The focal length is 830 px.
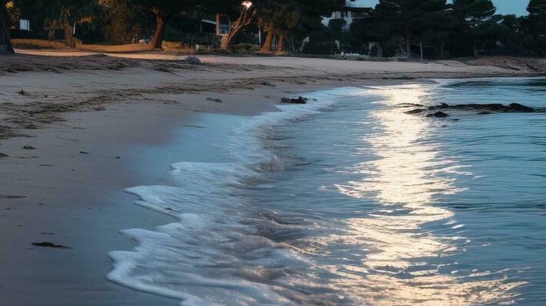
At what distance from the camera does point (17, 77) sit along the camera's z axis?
18744 mm

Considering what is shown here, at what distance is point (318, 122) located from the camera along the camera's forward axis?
16.7 meters

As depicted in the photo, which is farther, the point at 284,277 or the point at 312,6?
the point at 312,6

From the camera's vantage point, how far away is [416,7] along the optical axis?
3077 inches

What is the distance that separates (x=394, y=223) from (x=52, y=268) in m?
3.18

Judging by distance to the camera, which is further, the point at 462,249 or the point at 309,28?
the point at 309,28

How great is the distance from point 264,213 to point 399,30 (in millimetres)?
73380

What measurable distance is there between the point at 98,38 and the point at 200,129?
4712cm

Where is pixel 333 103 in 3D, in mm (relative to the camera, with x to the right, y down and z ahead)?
(1701, -1378, 23111)

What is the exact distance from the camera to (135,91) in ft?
57.5

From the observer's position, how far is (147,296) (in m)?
3.97

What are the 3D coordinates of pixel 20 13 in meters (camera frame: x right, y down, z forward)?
(-15.01, -8.43, 51.77)

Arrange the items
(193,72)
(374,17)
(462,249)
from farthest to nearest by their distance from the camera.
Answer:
1. (374,17)
2. (193,72)
3. (462,249)

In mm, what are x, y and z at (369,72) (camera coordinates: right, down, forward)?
(5537, -4580, 47056)

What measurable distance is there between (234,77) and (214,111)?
1257 cm

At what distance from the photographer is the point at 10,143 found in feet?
26.1

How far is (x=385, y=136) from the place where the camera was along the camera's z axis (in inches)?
560

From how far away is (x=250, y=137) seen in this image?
12.6m

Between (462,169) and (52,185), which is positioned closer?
(52,185)

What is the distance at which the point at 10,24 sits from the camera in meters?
53.1

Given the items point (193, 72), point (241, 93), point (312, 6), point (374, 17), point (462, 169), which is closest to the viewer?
point (462, 169)

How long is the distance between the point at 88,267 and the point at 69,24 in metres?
48.6

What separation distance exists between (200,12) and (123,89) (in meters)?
38.9
